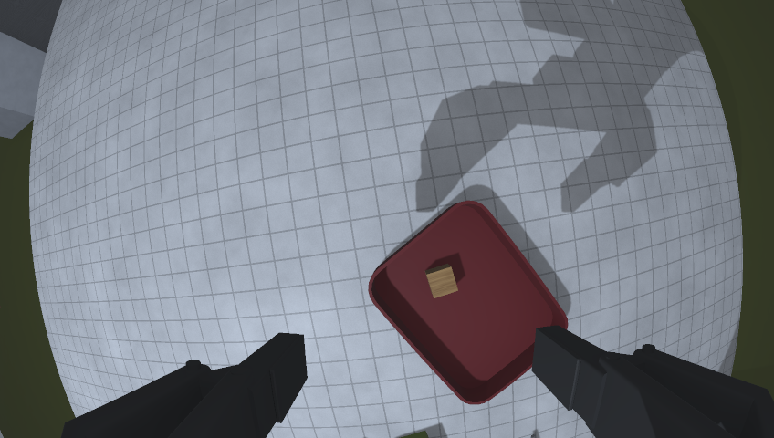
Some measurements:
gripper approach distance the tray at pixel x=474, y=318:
135 millimeters.
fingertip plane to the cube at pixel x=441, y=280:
117 millimeters.
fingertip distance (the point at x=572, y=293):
199 millimeters.
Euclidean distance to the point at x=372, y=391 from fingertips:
172 millimeters.
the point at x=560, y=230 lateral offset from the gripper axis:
Right: 130 millimeters.
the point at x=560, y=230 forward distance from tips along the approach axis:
136 millimeters.
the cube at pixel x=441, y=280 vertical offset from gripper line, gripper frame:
Up: 10 millimeters.
